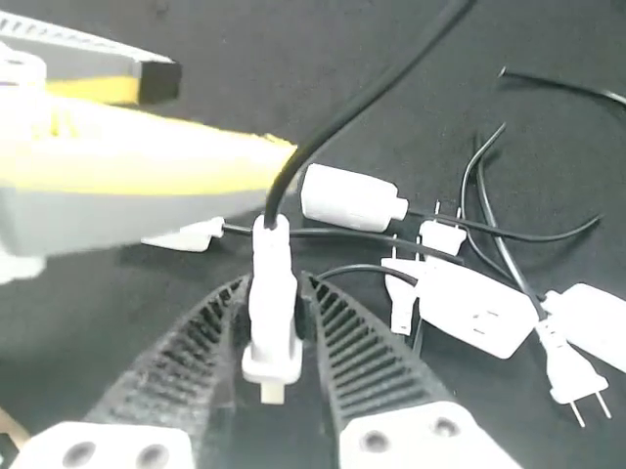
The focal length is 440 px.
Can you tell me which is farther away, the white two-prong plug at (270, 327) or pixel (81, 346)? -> Pixel (81, 346) is farther.
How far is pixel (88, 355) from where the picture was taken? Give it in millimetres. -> Depth: 221 mm.
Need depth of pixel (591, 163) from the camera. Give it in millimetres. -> Around 272 mm.
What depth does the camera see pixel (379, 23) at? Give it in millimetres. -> Close to 318 mm.
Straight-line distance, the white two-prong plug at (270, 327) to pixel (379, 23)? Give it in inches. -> Approximately 11 in.
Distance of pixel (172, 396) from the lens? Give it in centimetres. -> The camera is 8 cm from pixel (172, 396).
